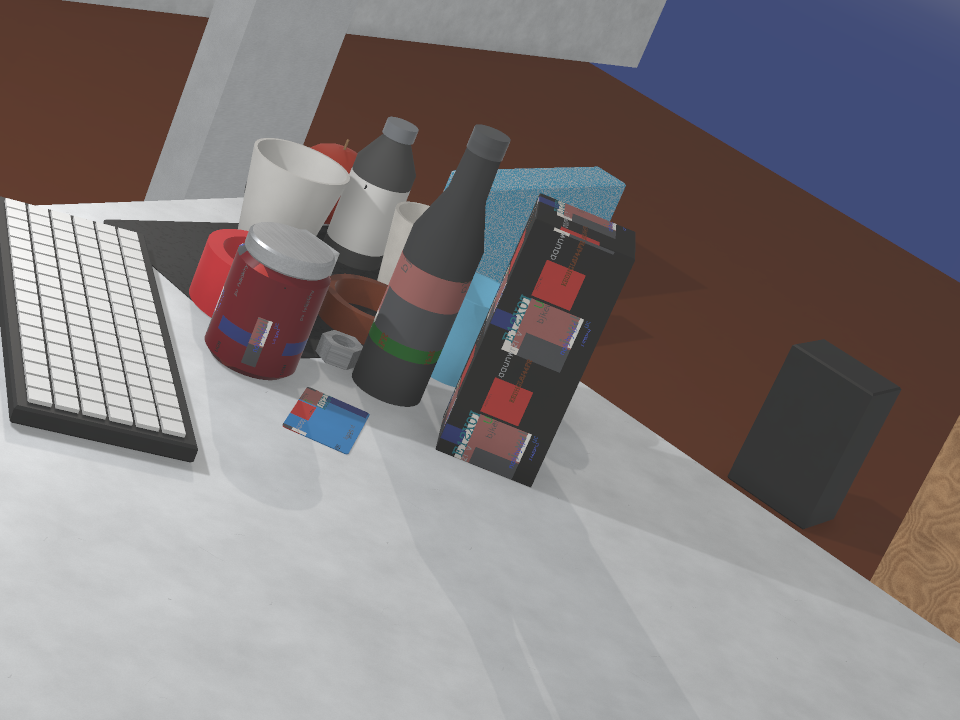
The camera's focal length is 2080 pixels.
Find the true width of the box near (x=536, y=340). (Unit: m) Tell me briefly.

Best guess: 0.08 meters.

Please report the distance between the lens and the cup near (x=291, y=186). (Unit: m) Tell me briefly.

1.80 meters or so.

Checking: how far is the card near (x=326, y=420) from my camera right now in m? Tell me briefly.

It's roughly 1.59 meters from the lens.

